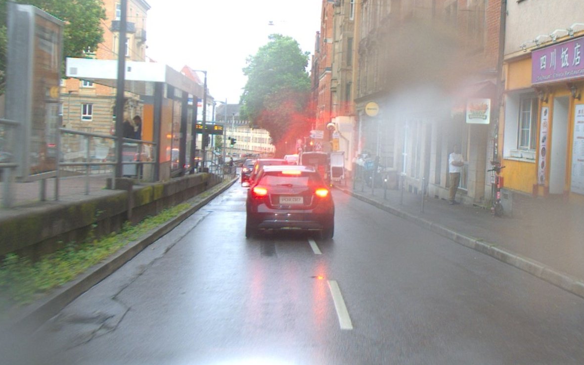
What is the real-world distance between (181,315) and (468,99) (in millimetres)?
15562

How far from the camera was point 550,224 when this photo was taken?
1715 centimetres

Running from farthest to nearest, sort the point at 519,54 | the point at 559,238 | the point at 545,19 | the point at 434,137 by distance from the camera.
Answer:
the point at 434,137 > the point at 519,54 > the point at 545,19 > the point at 559,238

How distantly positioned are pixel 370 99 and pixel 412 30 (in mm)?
15369

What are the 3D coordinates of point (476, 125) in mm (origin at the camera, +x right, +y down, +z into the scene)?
(5693, -1687, 24297)

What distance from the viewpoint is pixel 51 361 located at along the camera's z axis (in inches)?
252

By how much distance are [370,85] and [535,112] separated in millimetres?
31853

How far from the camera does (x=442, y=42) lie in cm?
2976

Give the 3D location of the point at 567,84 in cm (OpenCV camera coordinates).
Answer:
(569, -193, 1610)

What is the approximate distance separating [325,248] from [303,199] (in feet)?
3.26

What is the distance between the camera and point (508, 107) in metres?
20.8

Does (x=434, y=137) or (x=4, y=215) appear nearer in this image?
(x=4, y=215)

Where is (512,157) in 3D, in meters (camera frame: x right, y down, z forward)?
(5.87, -0.64, 20.87)

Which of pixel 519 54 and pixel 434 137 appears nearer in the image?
pixel 519 54

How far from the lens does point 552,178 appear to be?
17.4m

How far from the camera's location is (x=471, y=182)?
81.1 ft

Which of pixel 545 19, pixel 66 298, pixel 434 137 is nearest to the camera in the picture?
pixel 66 298

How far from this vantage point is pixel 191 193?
27132 mm

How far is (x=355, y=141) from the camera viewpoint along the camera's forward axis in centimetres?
5736

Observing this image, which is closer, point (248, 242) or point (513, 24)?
point (248, 242)

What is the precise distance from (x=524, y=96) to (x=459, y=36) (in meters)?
6.92

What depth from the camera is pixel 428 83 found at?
32095mm

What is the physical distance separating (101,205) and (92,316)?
400cm
